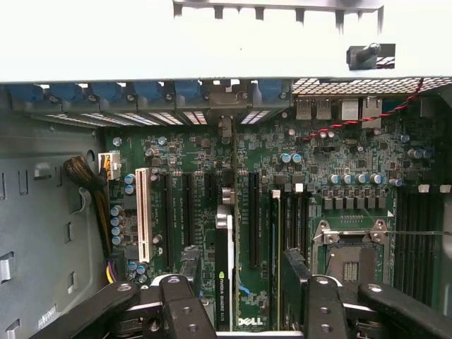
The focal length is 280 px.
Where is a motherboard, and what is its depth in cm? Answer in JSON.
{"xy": [223, 198], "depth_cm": 20.3}
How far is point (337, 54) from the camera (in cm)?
10.9
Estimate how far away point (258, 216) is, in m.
0.26
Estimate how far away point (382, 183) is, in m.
0.26
